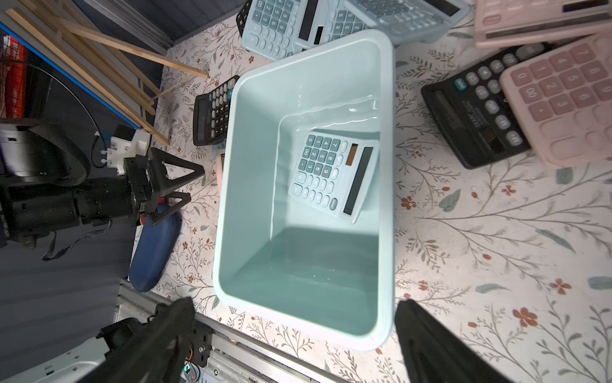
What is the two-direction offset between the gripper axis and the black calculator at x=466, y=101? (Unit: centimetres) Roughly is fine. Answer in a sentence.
Go 22 centimetres to the right and 6 centimetres up.
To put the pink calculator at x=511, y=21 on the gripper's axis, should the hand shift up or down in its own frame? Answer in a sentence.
In the tool frame, the vertical direction toward the pink calculator at x=511, y=21 is up.
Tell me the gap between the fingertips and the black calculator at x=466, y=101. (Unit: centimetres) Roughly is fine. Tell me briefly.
Around 33 centimetres to the black calculator at x=466, y=101.
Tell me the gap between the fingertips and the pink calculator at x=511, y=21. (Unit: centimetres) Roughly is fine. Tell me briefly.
Around 41 centimetres to the pink calculator at x=511, y=21.
